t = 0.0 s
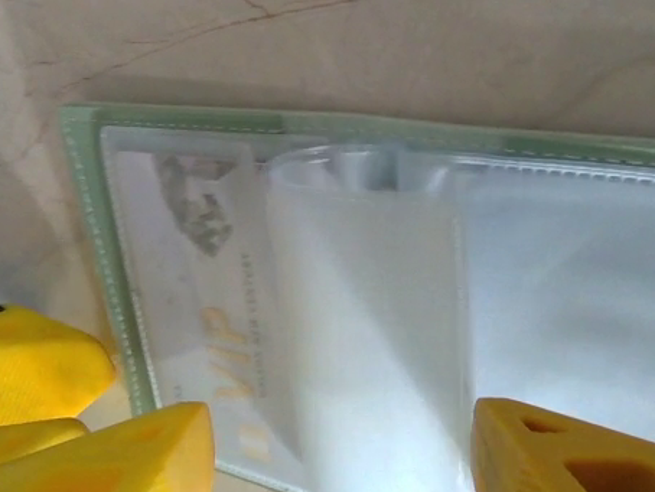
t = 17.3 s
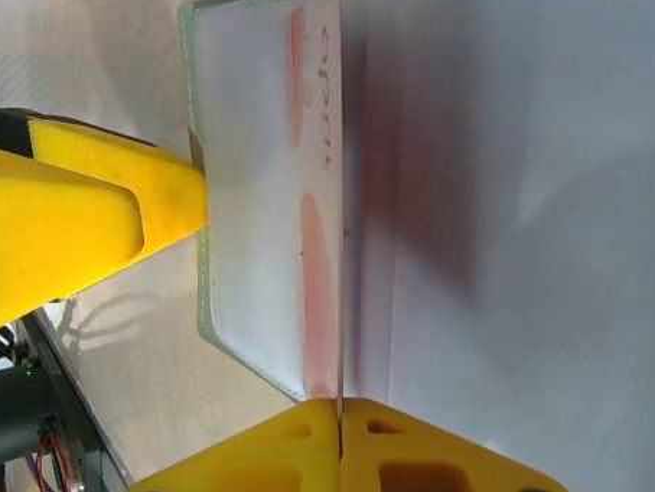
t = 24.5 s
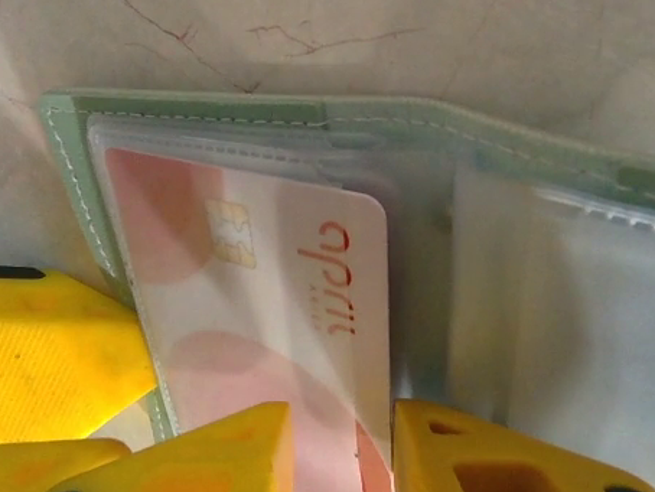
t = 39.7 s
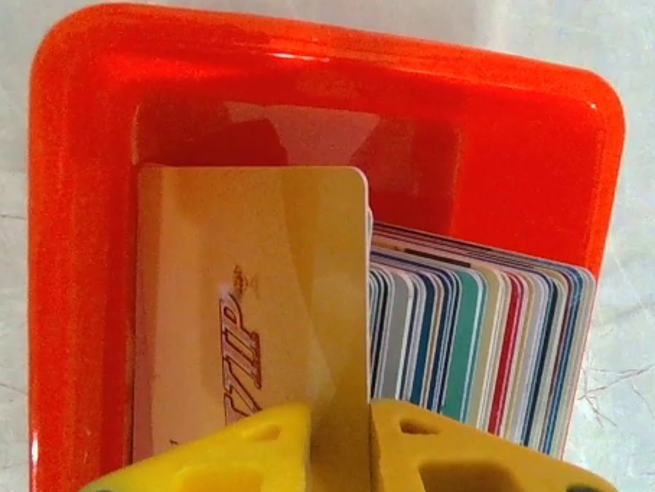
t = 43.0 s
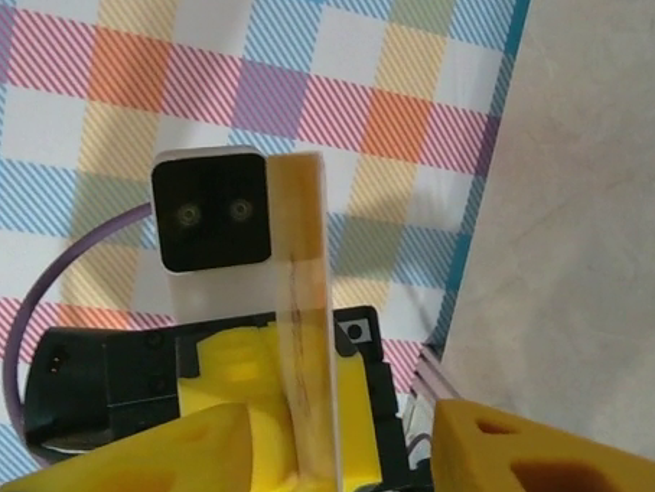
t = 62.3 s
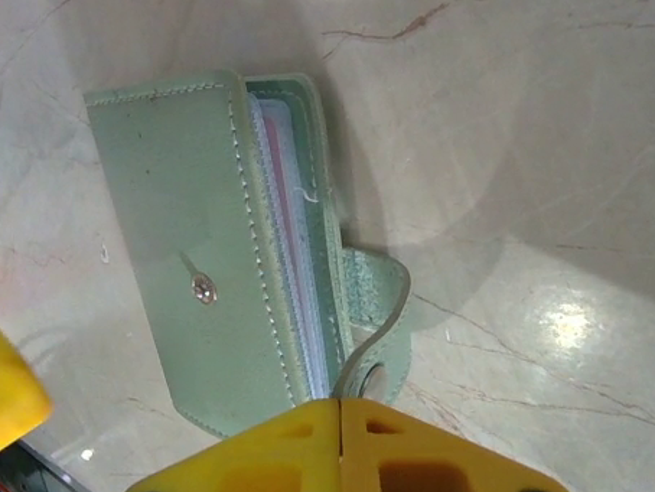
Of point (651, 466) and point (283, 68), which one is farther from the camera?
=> point (283, 68)
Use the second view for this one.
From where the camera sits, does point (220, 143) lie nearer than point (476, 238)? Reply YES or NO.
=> NO
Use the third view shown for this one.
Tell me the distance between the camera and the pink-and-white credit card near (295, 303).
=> 3.6 inches
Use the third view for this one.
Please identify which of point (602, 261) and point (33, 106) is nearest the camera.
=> point (602, 261)
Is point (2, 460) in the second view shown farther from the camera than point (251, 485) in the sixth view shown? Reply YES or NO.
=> YES
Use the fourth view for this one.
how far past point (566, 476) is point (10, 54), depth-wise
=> 1.5 inches
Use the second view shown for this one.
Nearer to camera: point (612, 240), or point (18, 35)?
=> point (612, 240)
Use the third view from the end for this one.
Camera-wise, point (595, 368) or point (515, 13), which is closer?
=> point (515, 13)
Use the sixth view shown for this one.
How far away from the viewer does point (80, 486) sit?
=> 13.6 inches
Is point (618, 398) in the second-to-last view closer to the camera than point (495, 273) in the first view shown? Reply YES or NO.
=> NO
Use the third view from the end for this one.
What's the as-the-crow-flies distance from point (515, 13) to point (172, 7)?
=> 3.1 inches
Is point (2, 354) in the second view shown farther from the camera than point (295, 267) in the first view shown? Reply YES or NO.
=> YES
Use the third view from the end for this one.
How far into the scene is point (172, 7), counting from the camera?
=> 4.0 inches
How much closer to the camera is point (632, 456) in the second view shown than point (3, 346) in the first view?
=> 2.7 inches
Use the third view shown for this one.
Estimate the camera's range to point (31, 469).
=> 3.4 inches
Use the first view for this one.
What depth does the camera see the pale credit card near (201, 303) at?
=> 5.3 inches
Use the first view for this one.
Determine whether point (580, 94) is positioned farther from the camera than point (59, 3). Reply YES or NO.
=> NO
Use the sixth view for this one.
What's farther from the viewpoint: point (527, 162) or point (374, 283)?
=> point (374, 283)
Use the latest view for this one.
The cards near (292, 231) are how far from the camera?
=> 5.3 inches
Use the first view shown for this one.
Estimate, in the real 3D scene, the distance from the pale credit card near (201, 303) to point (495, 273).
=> 2.7 inches
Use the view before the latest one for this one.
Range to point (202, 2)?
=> 26.7 inches
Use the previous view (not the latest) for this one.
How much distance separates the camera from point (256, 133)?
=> 28.9 inches
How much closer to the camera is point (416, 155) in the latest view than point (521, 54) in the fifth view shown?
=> 22.9 inches
